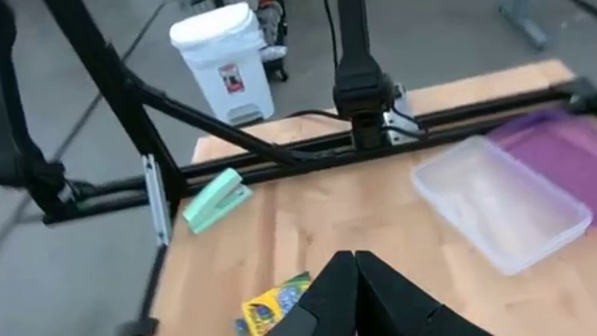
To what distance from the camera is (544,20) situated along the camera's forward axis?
8.446ft

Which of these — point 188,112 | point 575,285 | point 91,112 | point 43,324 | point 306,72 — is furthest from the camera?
point 91,112

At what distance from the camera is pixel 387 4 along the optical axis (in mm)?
3320

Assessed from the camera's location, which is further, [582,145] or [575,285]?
[582,145]

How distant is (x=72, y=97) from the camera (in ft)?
11.236

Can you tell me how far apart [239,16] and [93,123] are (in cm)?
147.4

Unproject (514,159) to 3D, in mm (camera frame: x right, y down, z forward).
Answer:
(314, -12, 603)

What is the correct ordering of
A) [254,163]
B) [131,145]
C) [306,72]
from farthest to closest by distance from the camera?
[306,72]
[131,145]
[254,163]

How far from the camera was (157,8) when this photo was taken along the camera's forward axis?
175.80 inches

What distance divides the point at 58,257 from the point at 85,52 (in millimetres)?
1742

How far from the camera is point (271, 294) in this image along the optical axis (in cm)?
52.9

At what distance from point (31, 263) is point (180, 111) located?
1.817 metres

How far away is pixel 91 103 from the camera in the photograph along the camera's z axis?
322.4cm

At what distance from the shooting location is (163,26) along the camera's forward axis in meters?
3.996

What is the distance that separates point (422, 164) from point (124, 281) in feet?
4.953

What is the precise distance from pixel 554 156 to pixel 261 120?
1.982 m

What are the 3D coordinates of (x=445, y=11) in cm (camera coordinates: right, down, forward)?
(103.1, -109.7, 298.8)

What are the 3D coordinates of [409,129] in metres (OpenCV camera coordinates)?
(0.190, -0.064, 0.717)

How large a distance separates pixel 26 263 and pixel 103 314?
654mm

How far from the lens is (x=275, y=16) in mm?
3071

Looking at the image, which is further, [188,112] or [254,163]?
[254,163]

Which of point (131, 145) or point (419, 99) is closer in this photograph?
point (419, 99)

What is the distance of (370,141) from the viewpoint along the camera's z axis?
27.87 inches
